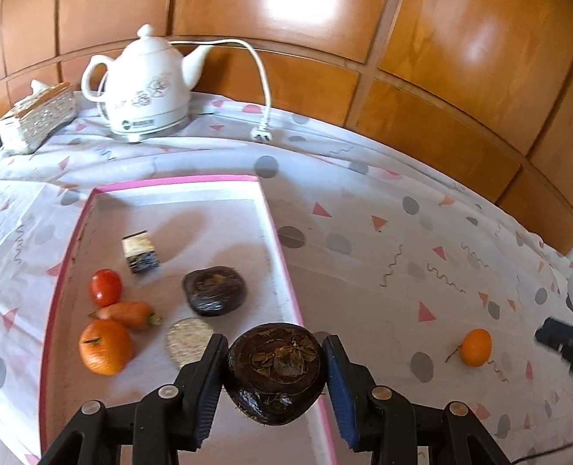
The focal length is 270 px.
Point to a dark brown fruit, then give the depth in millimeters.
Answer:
(276, 374), 90 millimeters

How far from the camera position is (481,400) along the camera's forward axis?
0.184 metres

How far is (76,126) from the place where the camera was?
15.80 inches

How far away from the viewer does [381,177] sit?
0.380 m

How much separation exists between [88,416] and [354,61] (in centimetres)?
53.0

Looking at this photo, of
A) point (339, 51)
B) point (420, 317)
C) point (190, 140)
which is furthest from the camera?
point (339, 51)

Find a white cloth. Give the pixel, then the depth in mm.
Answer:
(363, 246), 299 mm

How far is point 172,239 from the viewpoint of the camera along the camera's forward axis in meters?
0.241

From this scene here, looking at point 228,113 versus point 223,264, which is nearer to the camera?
point 223,264

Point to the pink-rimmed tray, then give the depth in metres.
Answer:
[172,181], 0.266 metres

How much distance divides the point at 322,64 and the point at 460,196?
1.184 ft

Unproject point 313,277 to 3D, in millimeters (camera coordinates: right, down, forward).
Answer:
(26, 42, 248)

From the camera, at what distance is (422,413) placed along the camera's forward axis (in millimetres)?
62

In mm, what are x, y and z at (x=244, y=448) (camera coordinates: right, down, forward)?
(-26, 138, 130)

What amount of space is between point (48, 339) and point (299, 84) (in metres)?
0.508

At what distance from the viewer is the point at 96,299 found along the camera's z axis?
16.5 cm

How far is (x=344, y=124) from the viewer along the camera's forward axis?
47.6cm

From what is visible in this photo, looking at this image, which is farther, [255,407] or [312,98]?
[312,98]

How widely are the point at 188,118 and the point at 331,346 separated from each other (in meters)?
0.465

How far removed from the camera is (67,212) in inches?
9.62
